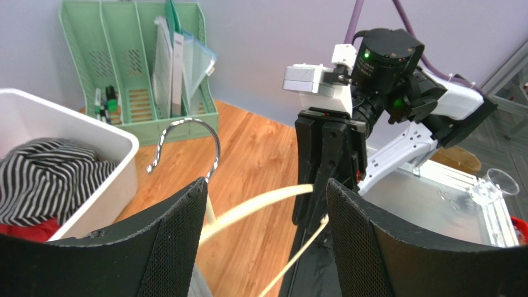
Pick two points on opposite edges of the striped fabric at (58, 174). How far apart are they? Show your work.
True span ≈ 16.1 cm
Opposite edges: (58, 138), (58, 222)
Span in pixels = 222 - 138 = 84 px
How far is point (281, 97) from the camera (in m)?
0.866
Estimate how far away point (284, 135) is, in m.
0.869
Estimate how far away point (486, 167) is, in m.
2.194
